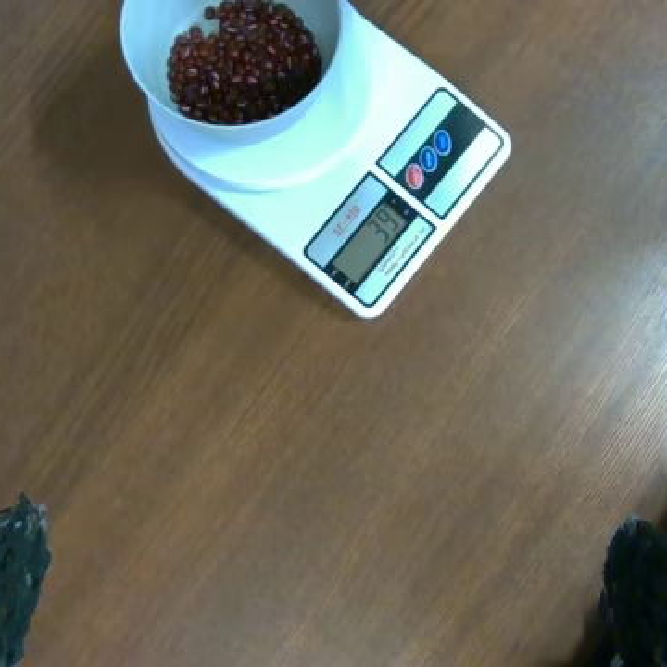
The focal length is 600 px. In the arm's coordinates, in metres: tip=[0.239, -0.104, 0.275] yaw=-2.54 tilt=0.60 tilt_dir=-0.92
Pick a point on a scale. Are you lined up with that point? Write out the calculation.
Scale: at (354, 188)
Spot straight below the gripper: (346, 451)
Gap right in the picture ≈ 0.004 m
Gap up in the picture ≈ 0.163 m
Picture right, in the arm's axes = (cos(yaw), sin(yaw)) = (cos(-2.54), sin(-2.54)) = (-0.824, -0.566)
Picture up, in the arm's axes = (-sin(yaw), cos(yaw)) = (0.566, -0.824)
Move = gap right × picture right + gap up × picture up = 0.004 × (-0.824, -0.566) + 0.163 × (0.566, -0.824) = (0.089, -0.137) m
Goal = tip + move = (0.239, -0.104) + (0.089, -0.137) = (0.328, -0.241) m
Distance to move = √(0.089² + (-0.137)²) = 0.163 m
Lined up (within 0.02 m)? 0.163 ≥ 0.02, so no
